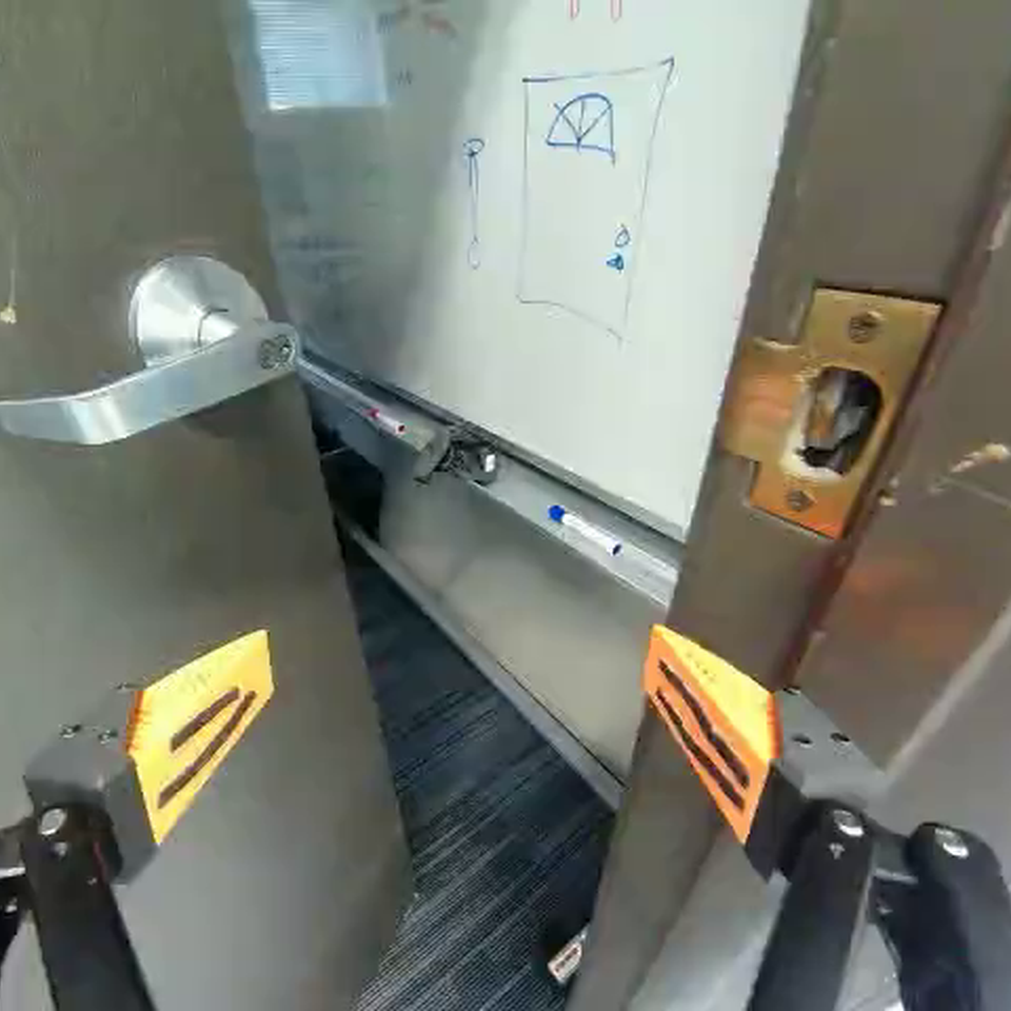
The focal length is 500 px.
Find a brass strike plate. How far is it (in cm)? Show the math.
Pixel: (873, 340)
Edges: (766, 511), (856, 293)
Apparent size = √((856 − 766)² + (511 − 293)²) = 236 px
True size ≈ 7.4 cm
Distance = focal length × true size ÷ apparent size = 500 × 7.4 ÷ 236 = 15.7 cm
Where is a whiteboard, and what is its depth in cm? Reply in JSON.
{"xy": [578, 253], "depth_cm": 56.4}
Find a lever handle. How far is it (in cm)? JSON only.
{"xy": [104, 411], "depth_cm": 23.3}
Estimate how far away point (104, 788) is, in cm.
10.6
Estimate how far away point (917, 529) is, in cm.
13.9
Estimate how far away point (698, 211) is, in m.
0.445
